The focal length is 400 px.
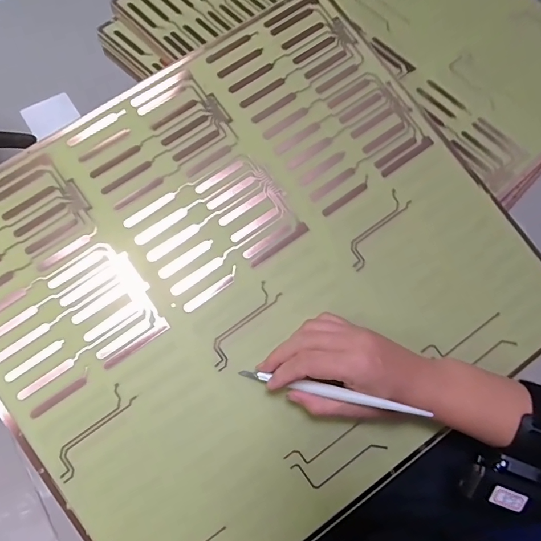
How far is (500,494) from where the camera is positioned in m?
0.318

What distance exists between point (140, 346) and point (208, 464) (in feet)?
0.392

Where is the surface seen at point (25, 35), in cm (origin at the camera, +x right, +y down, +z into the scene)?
(-89.2, -84.0, 145.6)

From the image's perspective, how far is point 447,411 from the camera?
1.065ft

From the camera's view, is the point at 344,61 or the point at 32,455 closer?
the point at 32,455

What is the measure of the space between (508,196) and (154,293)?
376 millimetres

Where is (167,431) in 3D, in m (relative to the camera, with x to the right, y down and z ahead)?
(-0.090, 0.141, 0.326)

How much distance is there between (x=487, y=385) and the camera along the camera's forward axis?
0.335m

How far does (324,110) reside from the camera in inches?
16.49

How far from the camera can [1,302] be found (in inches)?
12.74

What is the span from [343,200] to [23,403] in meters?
0.341

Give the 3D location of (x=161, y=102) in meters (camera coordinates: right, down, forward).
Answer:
(-0.106, -0.157, 0.390)

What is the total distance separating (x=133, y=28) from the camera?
49.7 centimetres

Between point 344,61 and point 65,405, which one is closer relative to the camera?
point 65,405

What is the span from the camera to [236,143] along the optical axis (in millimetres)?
395

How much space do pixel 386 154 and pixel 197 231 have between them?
197mm

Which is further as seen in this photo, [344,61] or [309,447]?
[344,61]

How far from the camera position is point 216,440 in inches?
13.10

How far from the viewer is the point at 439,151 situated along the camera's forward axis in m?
0.431

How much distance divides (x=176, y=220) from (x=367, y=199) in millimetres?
184

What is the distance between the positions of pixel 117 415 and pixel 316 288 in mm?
210
